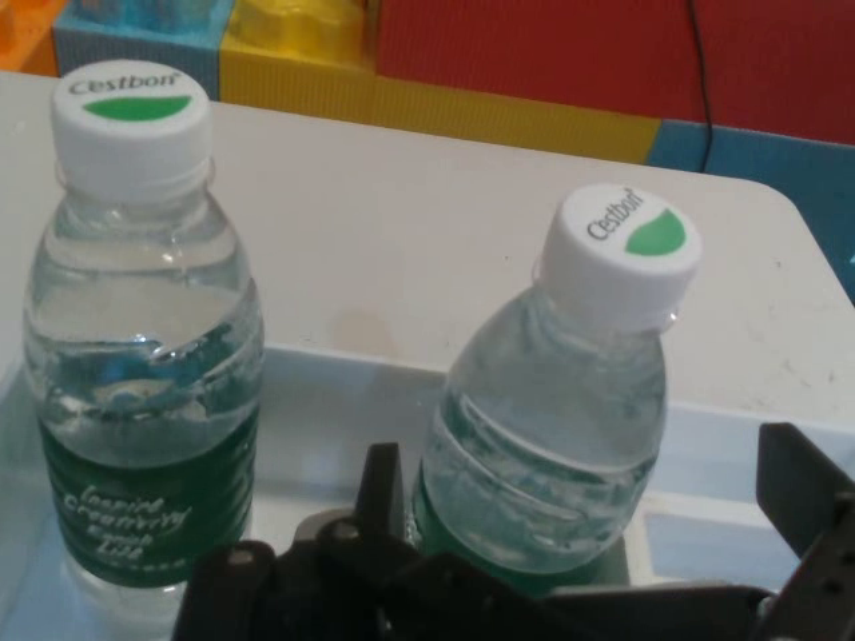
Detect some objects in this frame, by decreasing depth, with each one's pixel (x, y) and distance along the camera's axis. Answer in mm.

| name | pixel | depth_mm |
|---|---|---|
| blue plastic block | [818, 176] | 902 |
| yellow plastic block | [271, 78] | 795 |
| yellow plastic block | [317, 30] | 790 |
| blue plastic block | [185, 35] | 782 |
| orange plastic block | [26, 42] | 729 |
| light blue plastic tray | [698, 518] | 256 |

